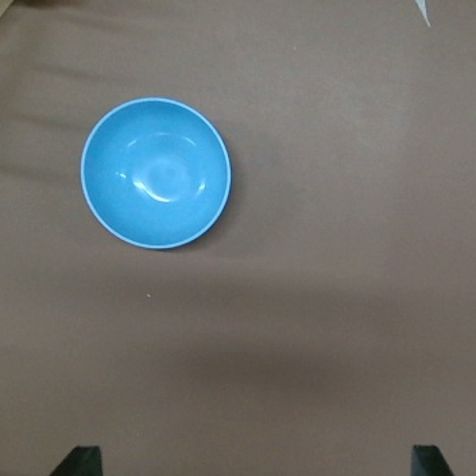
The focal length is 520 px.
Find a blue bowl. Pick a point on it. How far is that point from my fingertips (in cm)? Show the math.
Where the fingertips would meet: at (258, 456), depth ≈ 16.4 cm
Blue bowl: at (154, 162), depth ≈ 50.5 cm
Forward = object depth − fingertip depth = 50.5 − 16.4 = 34.1 cm
Right of the fingertips ≈ -12.2 cm
Down from the fingertips ≈ -15.6 cm
Total distance = √(forward² + right² + down²) = √(34.1² + (-12.2)² + (-15.6)²) = 39.4 cm
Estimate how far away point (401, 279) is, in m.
0.539
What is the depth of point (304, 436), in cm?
56.0
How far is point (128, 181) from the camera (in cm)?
50.2
